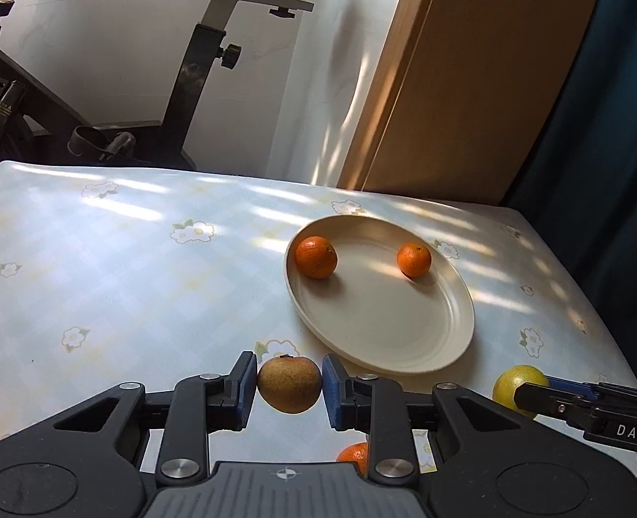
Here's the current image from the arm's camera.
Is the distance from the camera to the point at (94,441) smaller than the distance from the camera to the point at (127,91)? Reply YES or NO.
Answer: YES
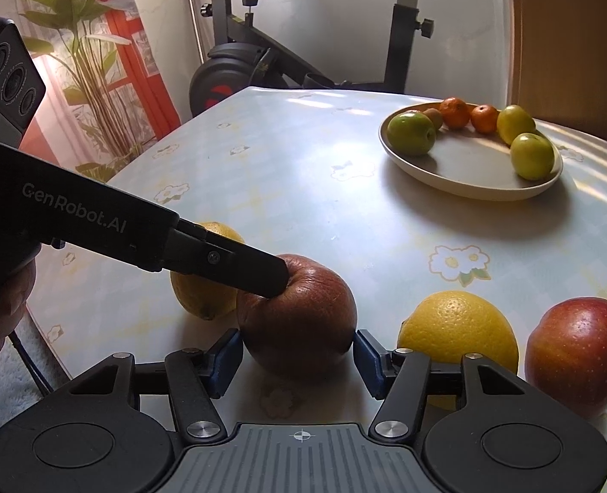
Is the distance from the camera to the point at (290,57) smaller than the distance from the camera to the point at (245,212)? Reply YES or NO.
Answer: NO
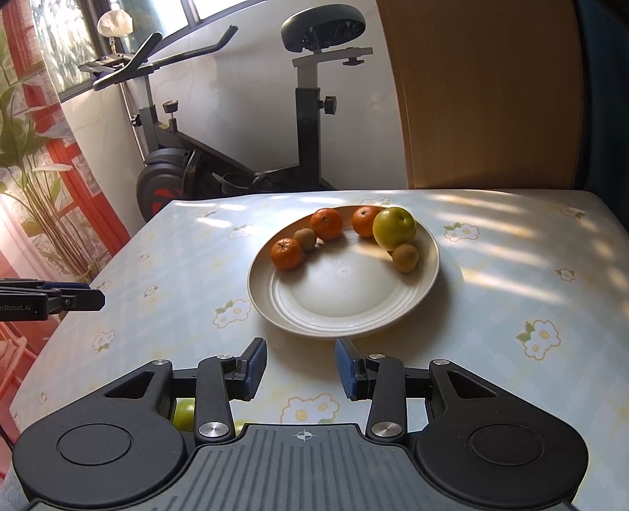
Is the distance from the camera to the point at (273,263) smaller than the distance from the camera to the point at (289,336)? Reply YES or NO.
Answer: NO
